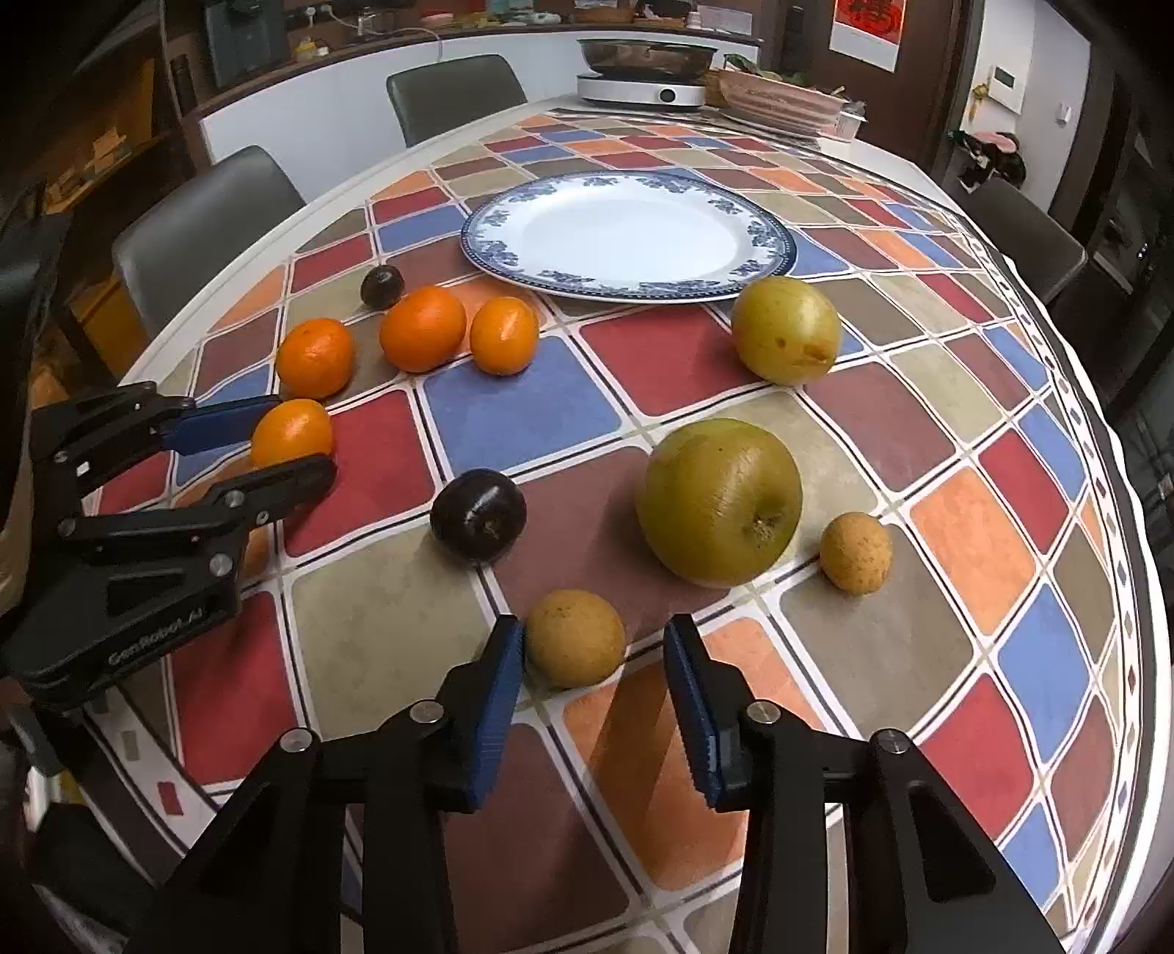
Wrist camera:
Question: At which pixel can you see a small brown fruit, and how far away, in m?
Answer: (574,637), 0.111 m

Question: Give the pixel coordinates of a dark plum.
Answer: (479,516)

